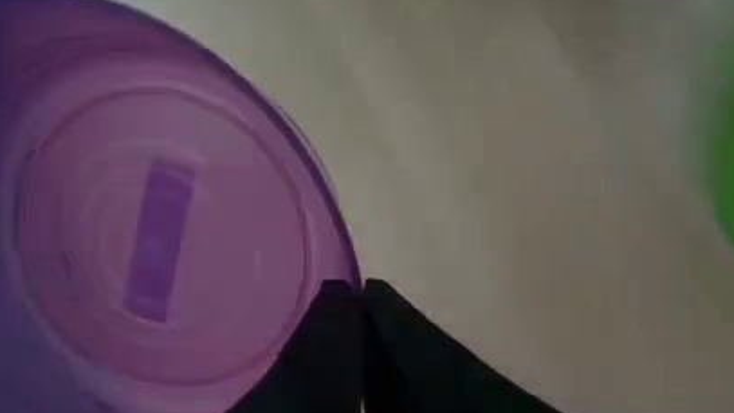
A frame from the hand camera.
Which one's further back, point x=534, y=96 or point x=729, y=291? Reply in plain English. Point x=534, y=96 is further away.
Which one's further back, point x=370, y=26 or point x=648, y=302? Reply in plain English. Point x=370, y=26 is further away.
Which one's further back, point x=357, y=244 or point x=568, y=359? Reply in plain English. Point x=357, y=244 is further away.
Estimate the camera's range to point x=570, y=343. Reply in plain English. Depth: 23.7 cm.
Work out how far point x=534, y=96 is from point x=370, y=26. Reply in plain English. About 9.4 cm apart.
